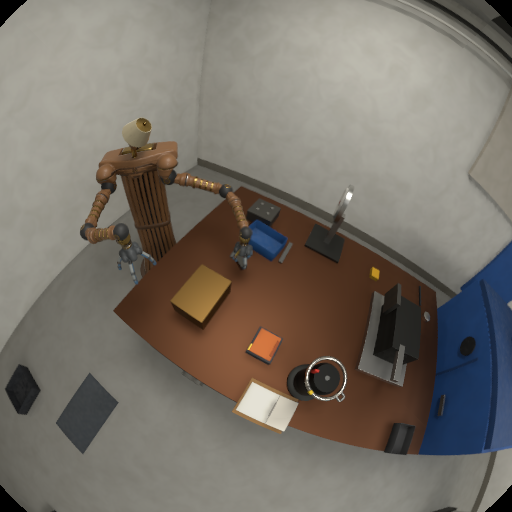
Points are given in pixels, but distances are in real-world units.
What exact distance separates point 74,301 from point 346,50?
194.96 inches

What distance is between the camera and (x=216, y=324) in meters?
1.350

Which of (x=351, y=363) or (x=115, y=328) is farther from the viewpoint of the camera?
(x=115, y=328)

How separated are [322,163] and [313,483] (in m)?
4.385

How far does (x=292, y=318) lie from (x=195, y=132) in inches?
155.29

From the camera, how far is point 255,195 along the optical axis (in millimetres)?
2293

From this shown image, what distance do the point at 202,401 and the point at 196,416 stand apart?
0.183 metres

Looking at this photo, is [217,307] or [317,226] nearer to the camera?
[217,307]

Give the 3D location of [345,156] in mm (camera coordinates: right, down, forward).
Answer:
(1383, -1537, 2739)

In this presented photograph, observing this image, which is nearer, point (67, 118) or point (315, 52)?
point (67, 118)

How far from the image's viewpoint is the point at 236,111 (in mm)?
2998

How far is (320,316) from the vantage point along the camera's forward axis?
1508 mm

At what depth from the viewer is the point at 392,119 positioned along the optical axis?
1.973m

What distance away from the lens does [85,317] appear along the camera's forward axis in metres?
1.906

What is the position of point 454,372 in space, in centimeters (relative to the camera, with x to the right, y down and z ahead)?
(206.4, 121.1, 118.2)

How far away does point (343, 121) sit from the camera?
7.790 feet

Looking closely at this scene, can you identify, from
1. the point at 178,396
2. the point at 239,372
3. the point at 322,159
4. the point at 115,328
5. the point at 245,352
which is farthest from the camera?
the point at 322,159

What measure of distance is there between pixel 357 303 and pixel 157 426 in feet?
7.545

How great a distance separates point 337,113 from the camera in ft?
7.650

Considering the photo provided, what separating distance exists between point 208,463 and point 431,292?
3125 millimetres

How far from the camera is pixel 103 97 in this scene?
1539mm

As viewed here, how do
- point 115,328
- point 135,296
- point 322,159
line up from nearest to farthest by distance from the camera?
1. point 135,296
2. point 115,328
3. point 322,159

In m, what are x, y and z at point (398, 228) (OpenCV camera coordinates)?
(2.504, -0.483, 3.021)
